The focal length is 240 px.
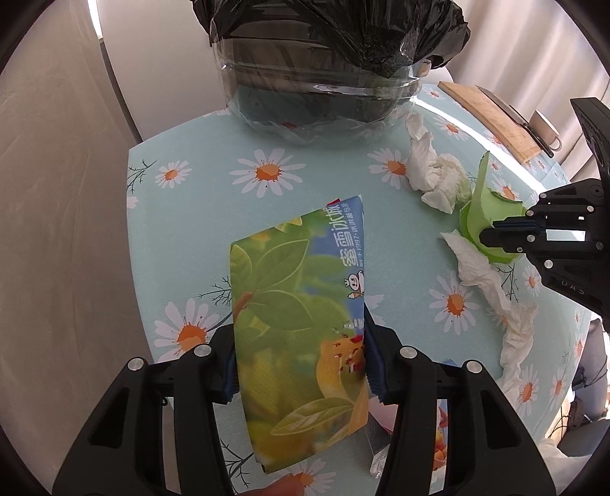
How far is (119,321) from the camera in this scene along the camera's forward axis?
1.153 feet

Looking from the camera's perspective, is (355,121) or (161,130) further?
(161,130)

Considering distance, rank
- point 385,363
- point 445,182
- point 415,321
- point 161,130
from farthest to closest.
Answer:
point 161,130 > point 445,182 > point 415,321 > point 385,363

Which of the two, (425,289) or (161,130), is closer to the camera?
(425,289)

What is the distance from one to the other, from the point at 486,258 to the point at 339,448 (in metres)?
0.18

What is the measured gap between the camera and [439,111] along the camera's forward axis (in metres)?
0.31

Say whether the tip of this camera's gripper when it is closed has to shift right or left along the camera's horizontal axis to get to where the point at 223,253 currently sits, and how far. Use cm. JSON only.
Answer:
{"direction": "left", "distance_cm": 6.2}

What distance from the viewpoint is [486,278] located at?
5.73 inches

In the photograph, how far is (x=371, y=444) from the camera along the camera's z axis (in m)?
0.11

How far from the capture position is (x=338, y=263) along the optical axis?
9.7cm

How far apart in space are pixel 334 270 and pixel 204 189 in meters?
0.16

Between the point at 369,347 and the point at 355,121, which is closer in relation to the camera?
the point at 369,347

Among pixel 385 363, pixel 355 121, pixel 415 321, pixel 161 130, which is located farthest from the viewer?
pixel 161 130

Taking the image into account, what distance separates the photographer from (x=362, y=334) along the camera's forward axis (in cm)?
8.7

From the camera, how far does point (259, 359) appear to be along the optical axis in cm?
7.4

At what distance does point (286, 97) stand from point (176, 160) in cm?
13.5

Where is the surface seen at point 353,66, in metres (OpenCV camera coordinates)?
(0.034, -0.127, 0.126)

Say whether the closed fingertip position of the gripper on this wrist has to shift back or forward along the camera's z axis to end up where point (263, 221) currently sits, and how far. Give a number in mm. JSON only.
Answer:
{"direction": "forward", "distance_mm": 55}

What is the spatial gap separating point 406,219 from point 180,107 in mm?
1234

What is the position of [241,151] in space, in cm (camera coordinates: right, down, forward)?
(-6.6, -9.9, 22.1)

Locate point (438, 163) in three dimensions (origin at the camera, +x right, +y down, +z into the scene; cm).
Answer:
(13.0, -8.2, 19.2)

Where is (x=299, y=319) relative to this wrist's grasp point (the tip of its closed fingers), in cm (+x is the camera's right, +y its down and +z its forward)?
(-0.2, -0.9, -4.7)

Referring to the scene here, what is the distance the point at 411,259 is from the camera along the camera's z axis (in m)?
0.18

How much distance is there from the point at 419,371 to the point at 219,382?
67 millimetres

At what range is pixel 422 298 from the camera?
16.4cm

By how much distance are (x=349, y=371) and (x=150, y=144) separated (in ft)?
1.03

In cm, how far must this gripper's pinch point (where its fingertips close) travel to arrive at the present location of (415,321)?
8.9
